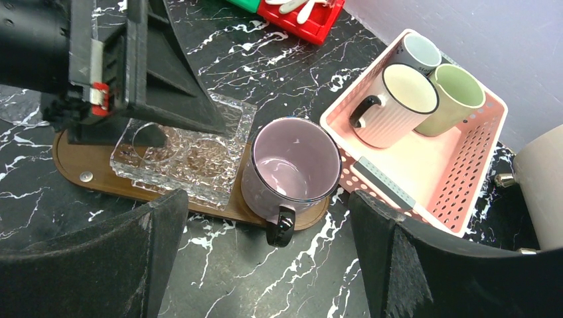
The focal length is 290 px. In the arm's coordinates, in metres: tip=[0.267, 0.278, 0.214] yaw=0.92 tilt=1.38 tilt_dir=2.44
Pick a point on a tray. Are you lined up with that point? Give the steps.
Tray: pixel (77, 158)
Going straight down, the gripper lands at: (227, 262)
Error right in the picture ≈ -0.165 m
Error up in the picture ≈ 0.092 m
Picture right, in the arm's axes = (cos(yaw), sin(yaw)) = (cos(0.92), sin(0.92)) = (0.606, 0.796)
Picture up, in the arm's axes = (-sin(yaw), cos(yaw)) = (-0.796, 0.606)
Move = error right × picture right + error up × picture up = -0.165 × (0.606, 0.796) + 0.092 × (-0.796, 0.606) = (-0.173, -0.076) m
Target = tip + move = (0.267, 0.278) + (-0.173, -0.076) = (0.094, 0.202) m
Distance to move = √((-0.173)² + (-0.076)²) = 0.189 m
Lined up (within 0.02 m)? 0.189 ≥ 0.02, so no
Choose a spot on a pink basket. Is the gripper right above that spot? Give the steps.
Pink basket: pixel (437, 165)
Going straight down, the gripper lands at: (227, 262)
Error right in the picture ≈ 0.324 m
Error up in the picture ≈ 0.160 m
Picture right, in the arm's axes = (cos(yaw), sin(yaw)) = (cos(0.92), sin(0.92)) = (0.606, 0.796)
Picture up, in the arm's axes = (-sin(yaw), cos(yaw)) = (-0.796, 0.606)
Move = error right × picture right + error up × picture up = 0.324 × (0.606, 0.796) + 0.160 × (-0.796, 0.606) = (0.069, 0.355) m
Target = tip + move = (0.267, 0.278) + (0.069, 0.355) = (0.336, 0.633) m
Distance to move = √(0.069² + 0.355²) = 0.362 m
Lined up (within 0.02 m)? 0.362 ≥ 0.02, so no
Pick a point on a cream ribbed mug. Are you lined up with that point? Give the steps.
Cream ribbed mug: pixel (400, 102)
Going straight down, the gripper lands at: (227, 262)
Error right in the picture ≈ 0.188 m
Error up in the picture ≈ 0.181 m
Picture right, in the arm's axes = (cos(yaw), sin(yaw)) = (cos(0.92), sin(0.92)) = (0.606, 0.796)
Picture up, in the arm's axes = (-sin(yaw), cos(yaw)) = (-0.796, 0.606)
Move = error right × picture right + error up × picture up = 0.188 × (0.606, 0.796) + 0.181 × (-0.796, 0.606) = (-0.030, 0.259) m
Target = tip + move = (0.267, 0.278) + (-0.030, 0.259) = (0.237, 0.537) m
Distance to move = √((-0.030)² + 0.259²) = 0.261 m
Lined up (within 0.02 m)? 0.261 ≥ 0.02, so no
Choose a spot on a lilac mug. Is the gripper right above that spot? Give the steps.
Lilac mug: pixel (294, 165)
Going straight down, the gripper lands at: (227, 262)
Error right in the picture ≈ 0.067 m
Error up in the picture ≈ 0.107 m
Picture right, in the arm's axes = (cos(yaw), sin(yaw)) = (cos(0.92), sin(0.92)) = (0.606, 0.796)
Picture up, in the arm's axes = (-sin(yaw), cos(yaw)) = (-0.796, 0.606)
Move = error right × picture right + error up × picture up = 0.067 × (0.606, 0.796) + 0.107 × (-0.796, 0.606) = (-0.045, 0.118) m
Target = tip + move = (0.267, 0.278) + (-0.045, 0.118) = (0.222, 0.396) m
Distance to move = √((-0.045)² + 0.118²) = 0.126 m
Lined up (within 0.02 m)? 0.126 ≥ 0.02, so no
